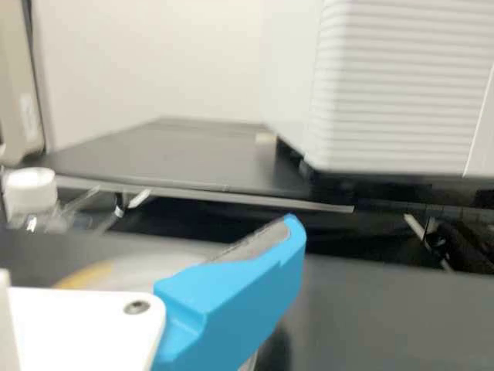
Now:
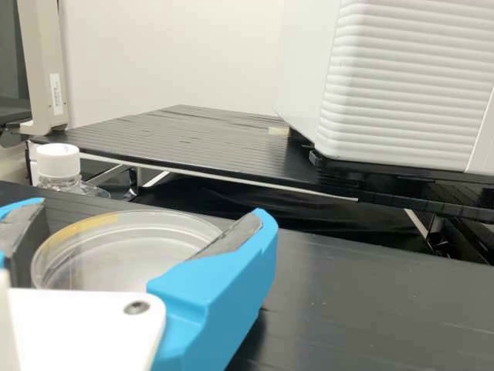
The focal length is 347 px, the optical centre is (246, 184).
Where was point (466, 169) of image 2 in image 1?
[465, 172]
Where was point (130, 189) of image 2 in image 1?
[116, 208]
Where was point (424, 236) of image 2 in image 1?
[421, 237]
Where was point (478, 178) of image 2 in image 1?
[477, 179]
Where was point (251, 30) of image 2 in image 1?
[231, 37]
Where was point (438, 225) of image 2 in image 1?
[435, 224]
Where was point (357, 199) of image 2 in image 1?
[354, 208]
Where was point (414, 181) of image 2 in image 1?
[409, 184]
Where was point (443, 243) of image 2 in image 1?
[441, 242]
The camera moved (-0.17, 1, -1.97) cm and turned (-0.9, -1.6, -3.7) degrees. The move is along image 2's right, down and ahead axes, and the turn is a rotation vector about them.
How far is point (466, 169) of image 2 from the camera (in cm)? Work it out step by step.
In image 1: (465, 172)
Lens distortion: small
Corrected for the turn = (465, 172) rotated by (0.9, 1.6, 3.7) degrees = (479, 181)
Shift in x = 479 - 466 = 13 px
Pixels from centre = 479 - 246 = 233 px
Depth = (focal length · move right - pixels from centre · move ahead) / shift = (347 · (-0.17) - 233 · (-1.97)) / 13 = (-58.99 - (-459.01)) / 13 = 400.02 / 13 = 30.8 cm
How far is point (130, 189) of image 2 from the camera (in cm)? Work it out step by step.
In image 1: (116, 208)
Lens distortion: small
Corrected for the turn = (116, 208) rotated by (0.9, 1.6, 3.7) degrees = (126, 194)
Shift in y = 194 - 189 = 5 px, too small to triangulate
Depth ≈ 67.8 cm
